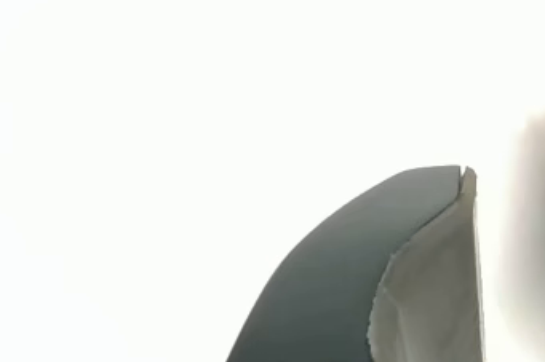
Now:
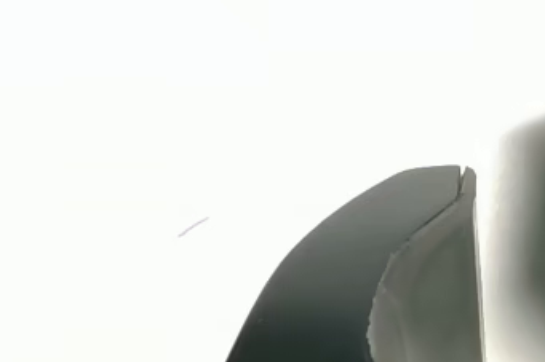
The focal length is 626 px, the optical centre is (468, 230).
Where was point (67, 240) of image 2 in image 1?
out of view
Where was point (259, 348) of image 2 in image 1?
on the gripper
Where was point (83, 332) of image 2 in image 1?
out of view
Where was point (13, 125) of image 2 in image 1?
out of view
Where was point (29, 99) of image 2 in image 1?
out of view
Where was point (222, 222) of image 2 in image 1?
out of view
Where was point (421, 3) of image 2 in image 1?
out of view
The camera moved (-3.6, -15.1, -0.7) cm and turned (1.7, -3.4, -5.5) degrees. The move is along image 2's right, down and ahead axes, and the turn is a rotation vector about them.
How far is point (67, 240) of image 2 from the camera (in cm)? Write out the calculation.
Match in image 1: out of view, so can't triangulate
Estimated depth ≈ 24.7 cm
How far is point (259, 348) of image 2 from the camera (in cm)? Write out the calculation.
Match in image 1: it moves with the camera, so can't triangulate
Estimated depth ≈ 7.9 cm
